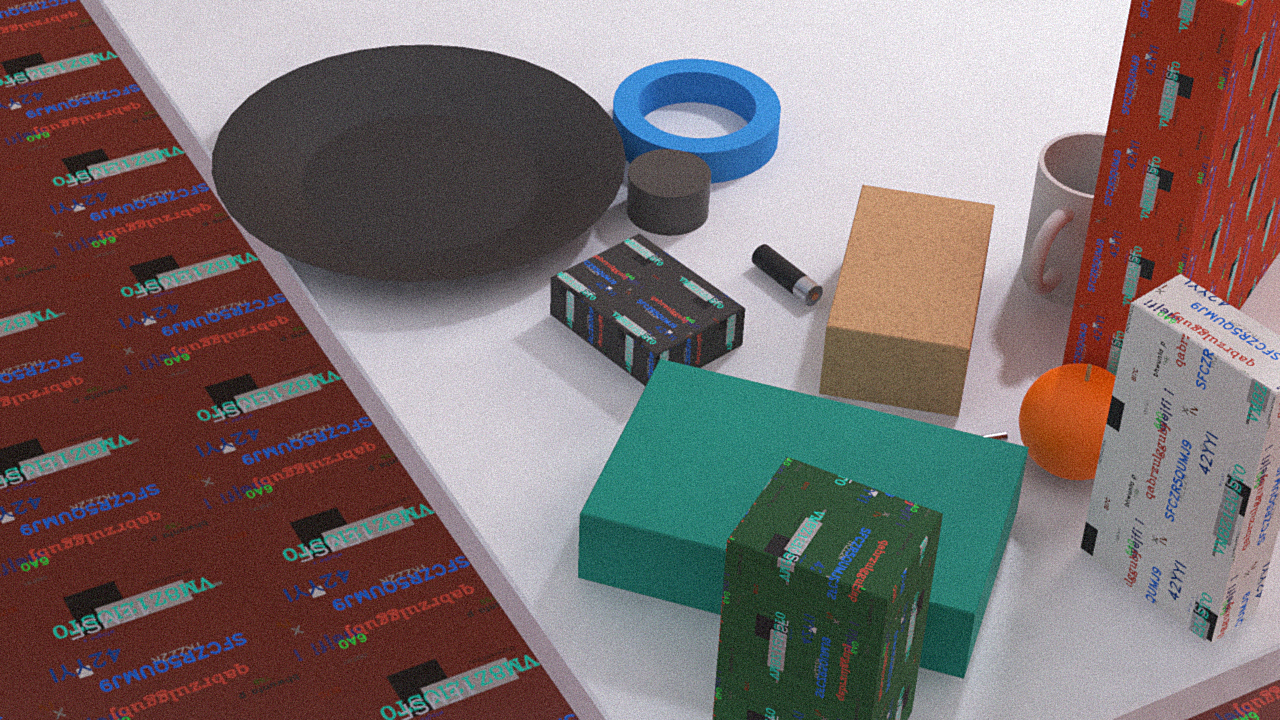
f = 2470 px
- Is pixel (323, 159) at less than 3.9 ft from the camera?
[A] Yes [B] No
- B
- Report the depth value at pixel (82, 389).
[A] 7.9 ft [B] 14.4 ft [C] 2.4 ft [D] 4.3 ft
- A
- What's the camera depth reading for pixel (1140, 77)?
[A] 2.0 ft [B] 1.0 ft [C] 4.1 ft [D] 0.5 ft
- C
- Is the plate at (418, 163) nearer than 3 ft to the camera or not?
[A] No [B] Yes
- A
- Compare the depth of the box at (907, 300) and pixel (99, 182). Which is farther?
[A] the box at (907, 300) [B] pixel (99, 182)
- B
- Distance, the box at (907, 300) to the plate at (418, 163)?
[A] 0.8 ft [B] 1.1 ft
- B
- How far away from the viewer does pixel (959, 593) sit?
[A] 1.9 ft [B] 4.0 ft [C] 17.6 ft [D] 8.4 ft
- B
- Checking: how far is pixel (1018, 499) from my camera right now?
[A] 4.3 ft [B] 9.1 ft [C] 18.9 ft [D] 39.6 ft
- A
